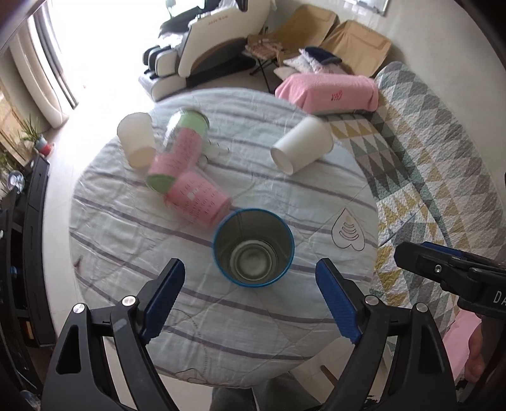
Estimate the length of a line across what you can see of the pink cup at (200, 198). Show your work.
True size ≈ 4.9 cm
Edge pixels: (187, 216), (212, 184)
Size in pixels = √((212 − 187)² + (216 − 184)²) = 41 px
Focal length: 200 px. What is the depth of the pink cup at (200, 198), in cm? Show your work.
Distance from the camera = focal length × true size ÷ size in pixels = 200 × 4.9 ÷ 41 = 23.9 cm
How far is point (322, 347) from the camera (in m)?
0.208
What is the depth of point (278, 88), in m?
0.835
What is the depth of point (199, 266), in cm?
24.3
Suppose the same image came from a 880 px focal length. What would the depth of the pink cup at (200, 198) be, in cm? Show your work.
Distance from the camera = focal length × true size ÷ size in pixels = 880 × 4.9 ÷ 41 = 105.2 cm
